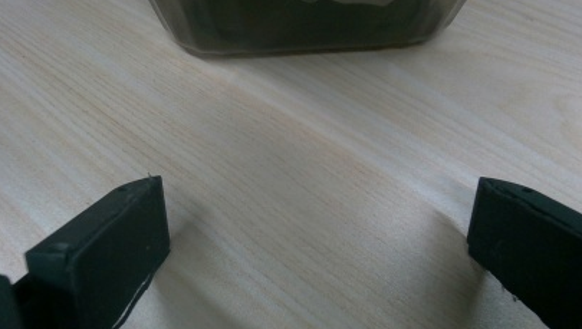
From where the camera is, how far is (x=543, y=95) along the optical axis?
123mm

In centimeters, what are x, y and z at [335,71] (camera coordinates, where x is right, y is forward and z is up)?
(1.8, 12.9, 3.8)

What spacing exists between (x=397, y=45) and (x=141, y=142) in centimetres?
11.2

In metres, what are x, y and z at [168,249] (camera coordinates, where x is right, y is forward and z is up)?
(-0.036, 0.092, -0.025)

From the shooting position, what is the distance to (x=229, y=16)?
109mm

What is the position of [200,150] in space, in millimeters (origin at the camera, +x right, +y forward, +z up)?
(-32, 111, 5)

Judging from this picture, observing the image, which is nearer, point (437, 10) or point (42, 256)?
point (42, 256)

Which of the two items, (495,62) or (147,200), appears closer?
(147,200)

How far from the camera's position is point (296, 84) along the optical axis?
0.125m

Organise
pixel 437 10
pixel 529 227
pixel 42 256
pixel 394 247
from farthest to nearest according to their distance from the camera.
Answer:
pixel 437 10, pixel 394 247, pixel 529 227, pixel 42 256

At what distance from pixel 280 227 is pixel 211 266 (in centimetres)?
2.4

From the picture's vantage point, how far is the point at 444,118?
118 mm

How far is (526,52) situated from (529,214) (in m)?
0.101

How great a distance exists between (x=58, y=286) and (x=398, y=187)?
93 millimetres

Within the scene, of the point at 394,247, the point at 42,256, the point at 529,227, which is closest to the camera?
the point at 42,256

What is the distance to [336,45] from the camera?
12.7 cm

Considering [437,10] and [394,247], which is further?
[437,10]

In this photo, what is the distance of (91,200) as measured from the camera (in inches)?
4.02

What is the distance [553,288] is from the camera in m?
0.064

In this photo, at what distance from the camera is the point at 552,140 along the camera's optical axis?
0.374 feet

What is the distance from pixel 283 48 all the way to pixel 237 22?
2.2 centimetres

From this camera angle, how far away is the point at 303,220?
10.0 cm

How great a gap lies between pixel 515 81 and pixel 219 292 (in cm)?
13.8
